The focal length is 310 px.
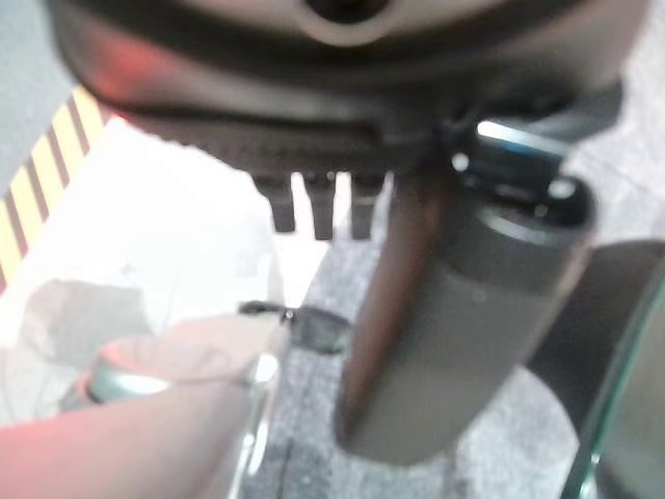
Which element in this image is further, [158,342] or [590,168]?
[590,168]

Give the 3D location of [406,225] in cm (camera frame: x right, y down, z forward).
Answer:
(1.1, -0.7, 6.1)

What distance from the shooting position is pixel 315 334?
0.47 meters

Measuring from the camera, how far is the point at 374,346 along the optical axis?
0.07m

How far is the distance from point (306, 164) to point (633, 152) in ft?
2.67

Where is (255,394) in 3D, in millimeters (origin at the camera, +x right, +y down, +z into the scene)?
(-53, 75, 181)

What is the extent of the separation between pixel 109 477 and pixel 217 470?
0.156 feet

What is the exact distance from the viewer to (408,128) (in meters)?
0.05

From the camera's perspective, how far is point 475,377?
0.208ft

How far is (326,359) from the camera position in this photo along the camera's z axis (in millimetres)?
498

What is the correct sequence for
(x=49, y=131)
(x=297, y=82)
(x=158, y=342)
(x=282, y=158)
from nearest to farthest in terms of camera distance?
(x=297, y=82), (x=282, y=158), (x=158, y=342), (x=49, y=131)

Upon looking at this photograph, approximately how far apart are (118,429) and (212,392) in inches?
2.11

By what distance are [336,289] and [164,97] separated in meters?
0.46

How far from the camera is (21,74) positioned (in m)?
0.48

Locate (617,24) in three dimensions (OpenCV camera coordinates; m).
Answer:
(0.034, -0.030, 0.038)

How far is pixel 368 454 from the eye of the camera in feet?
0.30

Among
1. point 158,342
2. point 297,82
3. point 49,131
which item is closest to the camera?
point 297,82

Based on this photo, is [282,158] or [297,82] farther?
[282,158]

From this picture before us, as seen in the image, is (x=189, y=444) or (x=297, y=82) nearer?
(x=297, y=82)

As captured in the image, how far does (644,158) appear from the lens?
24.27 inches

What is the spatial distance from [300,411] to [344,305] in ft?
0.57

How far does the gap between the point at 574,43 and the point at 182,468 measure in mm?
144

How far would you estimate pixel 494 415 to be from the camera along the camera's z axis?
0.54m
